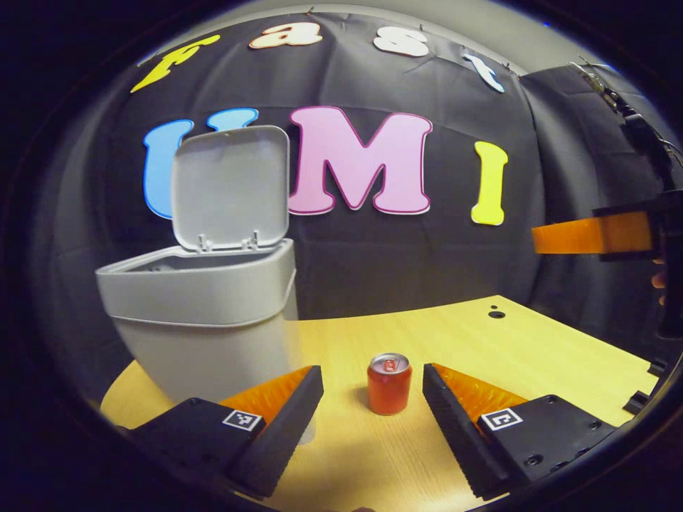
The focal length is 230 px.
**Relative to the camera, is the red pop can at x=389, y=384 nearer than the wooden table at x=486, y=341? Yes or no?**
yes

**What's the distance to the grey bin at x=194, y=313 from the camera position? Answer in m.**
0.138m

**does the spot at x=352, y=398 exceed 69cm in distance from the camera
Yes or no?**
no

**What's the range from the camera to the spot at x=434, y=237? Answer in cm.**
58.6cm

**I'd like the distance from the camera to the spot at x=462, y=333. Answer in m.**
0.495m

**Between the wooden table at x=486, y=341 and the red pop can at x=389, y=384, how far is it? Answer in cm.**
33.6cm

